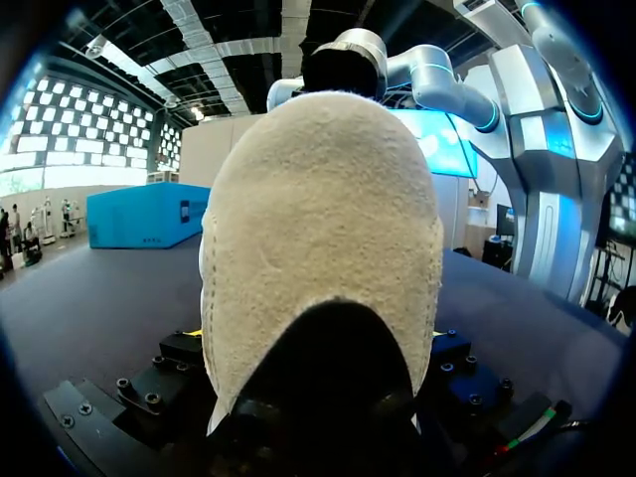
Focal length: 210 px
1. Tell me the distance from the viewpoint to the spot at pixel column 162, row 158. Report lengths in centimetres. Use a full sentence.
The spot at pixel column 162, row 158 lies at roughly 458.9 centimetres from the camera.
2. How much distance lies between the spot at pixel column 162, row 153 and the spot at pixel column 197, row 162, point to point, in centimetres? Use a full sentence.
Measured point to point, the spot at pixel column 162, row 153 and the spot at pixel column 197, row 162 are 423.3 centimetres apart.
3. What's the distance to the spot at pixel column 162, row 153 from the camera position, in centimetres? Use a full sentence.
In camera coordinates, the spot at pixel column 162, row 153 has a depth of 456.3 centimetres.
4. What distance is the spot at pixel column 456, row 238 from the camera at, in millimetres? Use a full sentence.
From the viewpoint of this photo, the spot at pixel column 456, row 238 is 2386 millimetres away.
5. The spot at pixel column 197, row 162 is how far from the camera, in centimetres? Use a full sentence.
From where the picture was taken, the spot at pixel column 197, row 162 is about 216.5 centimetres away.
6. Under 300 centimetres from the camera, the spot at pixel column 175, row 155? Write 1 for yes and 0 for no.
0
